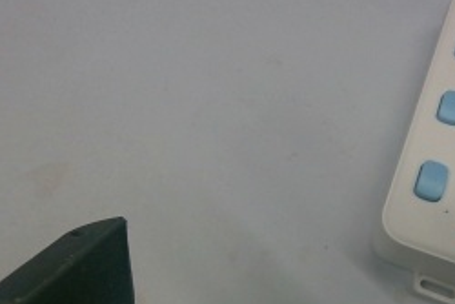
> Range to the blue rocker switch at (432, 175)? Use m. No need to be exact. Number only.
0.17
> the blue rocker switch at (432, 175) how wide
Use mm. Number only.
12
